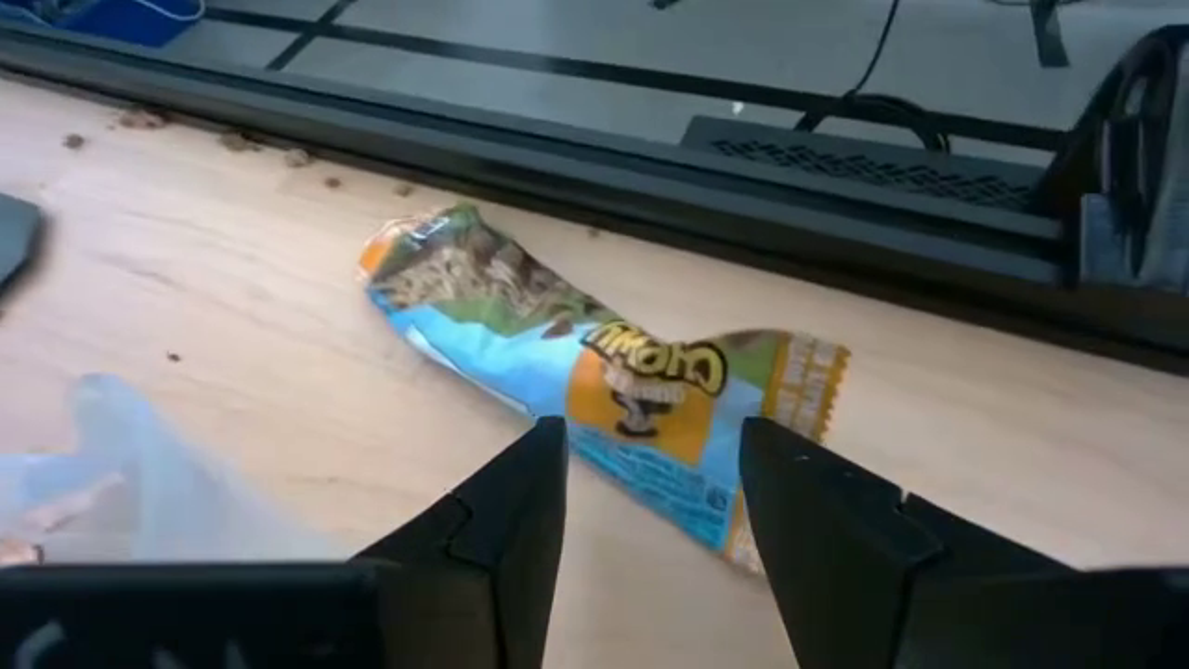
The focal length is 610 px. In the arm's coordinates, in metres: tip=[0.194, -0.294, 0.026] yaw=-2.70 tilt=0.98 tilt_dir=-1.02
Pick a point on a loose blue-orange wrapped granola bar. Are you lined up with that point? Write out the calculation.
Loose blue-orange wrapped granola bar: at (604, 380)
Where the gripper would land if lowered vertically: (662, 473)
Offset right in the picture ≈ -0.009 m
Offset up in the picture ≈ 0.015 m
Picture right, in the arm's axes = (cos(yaw), sin(yaw)) = (cos(-2.70), sin(-2.70)) = (-0.904, -0.427)
Picture up, in the arm's axes = (-sin(yaw), cos(yaw)) = (0.427, -0.904)
Move = offset right × picture right + offset up × picture up = -0.009 × (-0.904, -0.427) + 0.015 × (0.427, -0.904) = (0.015, -0.010) m
Target = tip + move = (0.194, -0.294) + (0.015, -0.010) = (0.209, -0.304) m
Distance to move = √(0.015² + (-0.010)²) = 0.018 m
Lined up (within 0.02 m)? 0.018 < 0.02, so yes
